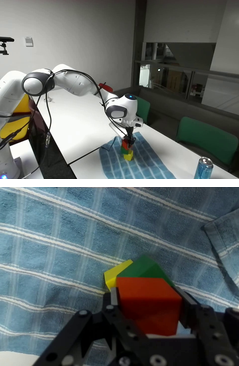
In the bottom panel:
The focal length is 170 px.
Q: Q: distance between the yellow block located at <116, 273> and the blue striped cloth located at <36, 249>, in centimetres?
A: 12.6 centimetres.
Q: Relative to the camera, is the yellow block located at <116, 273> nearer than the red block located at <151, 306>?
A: No.
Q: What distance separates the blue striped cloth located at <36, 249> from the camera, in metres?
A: 0.251 metres.
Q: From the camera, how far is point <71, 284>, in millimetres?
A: 274 millimetres.
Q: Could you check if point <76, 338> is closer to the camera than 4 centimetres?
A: No.
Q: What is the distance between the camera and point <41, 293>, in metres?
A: 0.272 metres.
